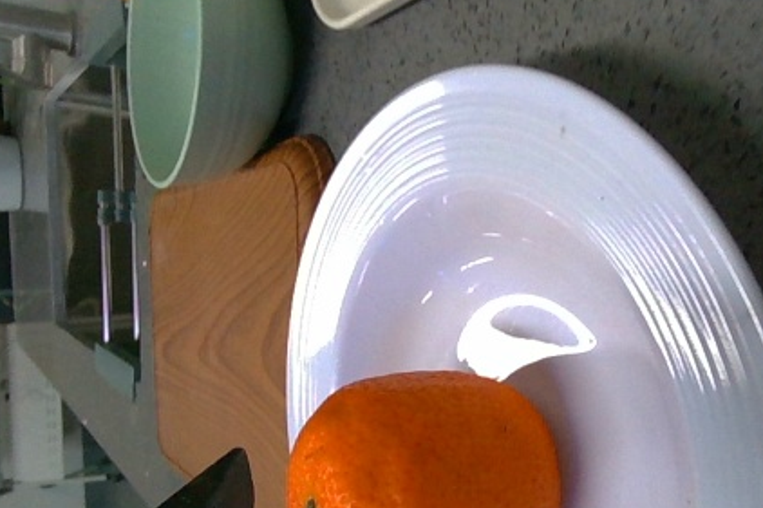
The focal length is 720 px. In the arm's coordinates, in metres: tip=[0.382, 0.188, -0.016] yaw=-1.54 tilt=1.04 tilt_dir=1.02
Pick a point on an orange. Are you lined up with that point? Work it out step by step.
Orange: at (422, 470)
Where the gripper would land, going straight down: (737, 431)
Offset right in the picture ≈ -0.069 m
Offset up in the picture ≈ -0.019 m
Picture right, in the arm's axes = (cos(yaw), sin(yaw)) = (cos(-1.54), sin(-1.54)) = (0.031, -1.000)
Picture up, in the arm's axes = (-sin(yaw), cos(yaw)) = (1.000, 0.031)
Move = offset right * picture right + offset up * picture up = -0.069 * (0.031, -1.000) + (-0.019) * (1.000, 0.031) = (-0.021, 0.068) m
Goal = tip + move = (0.382, 0.188) + (-0.021, 0.068) = (0.361, 0.256) m
Length of the move = sqrt((-0.021)^2 + 0.068^2) = 0.071 m
Lined up (within 0.02 m)? 0.071 >= 0.02, so no
